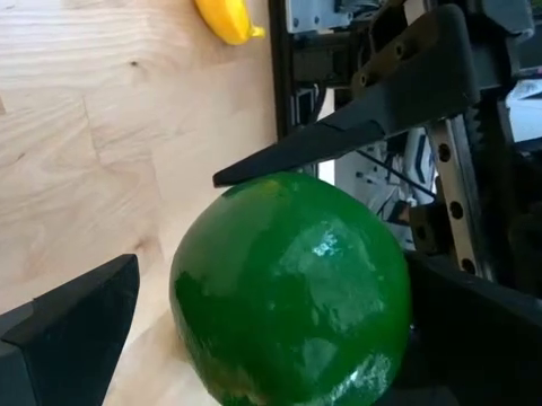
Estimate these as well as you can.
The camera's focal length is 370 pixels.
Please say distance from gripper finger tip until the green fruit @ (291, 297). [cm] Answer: approximately 3.1 centimeters
